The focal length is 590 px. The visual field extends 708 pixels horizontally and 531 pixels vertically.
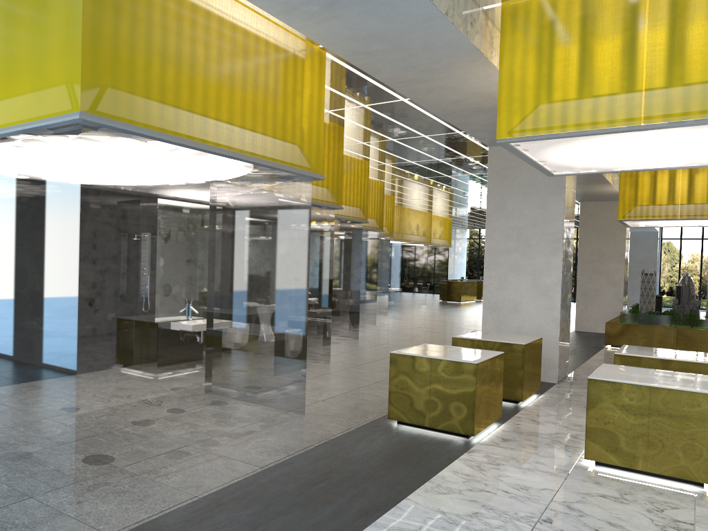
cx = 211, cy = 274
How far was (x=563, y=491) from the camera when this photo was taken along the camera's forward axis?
6685mm

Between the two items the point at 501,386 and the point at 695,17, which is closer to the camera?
the point at 695,17

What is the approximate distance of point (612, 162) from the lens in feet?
29.2

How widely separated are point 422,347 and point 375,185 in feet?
48.7

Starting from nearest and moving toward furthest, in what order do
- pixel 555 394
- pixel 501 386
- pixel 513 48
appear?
pixel 513 48 → pixel 501 386 → pixel 555 394

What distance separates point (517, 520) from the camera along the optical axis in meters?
5.86

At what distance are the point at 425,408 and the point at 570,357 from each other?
1094cm

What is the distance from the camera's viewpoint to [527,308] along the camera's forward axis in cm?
1342

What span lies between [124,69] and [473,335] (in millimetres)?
8858

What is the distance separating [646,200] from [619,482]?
15.1 m

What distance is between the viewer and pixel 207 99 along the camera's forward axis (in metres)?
7.34

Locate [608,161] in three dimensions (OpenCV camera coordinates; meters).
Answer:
(5.95, -1.69, 8.81)

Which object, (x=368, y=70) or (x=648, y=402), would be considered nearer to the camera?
(x=648, y=402)

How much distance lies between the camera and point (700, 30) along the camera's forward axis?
6345 millimetres

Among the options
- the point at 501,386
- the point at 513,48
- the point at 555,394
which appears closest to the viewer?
the point at 513,48

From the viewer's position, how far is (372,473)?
7.06 m

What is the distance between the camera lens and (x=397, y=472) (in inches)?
281

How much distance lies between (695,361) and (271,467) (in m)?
7.15

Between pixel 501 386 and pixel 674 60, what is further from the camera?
pixel 501 386

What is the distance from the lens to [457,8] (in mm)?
7032

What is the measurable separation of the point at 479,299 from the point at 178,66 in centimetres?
4444

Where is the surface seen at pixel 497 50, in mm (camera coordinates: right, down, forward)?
(4103, -3190, 8416)

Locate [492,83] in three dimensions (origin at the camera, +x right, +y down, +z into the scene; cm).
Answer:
(437, -296, 913)
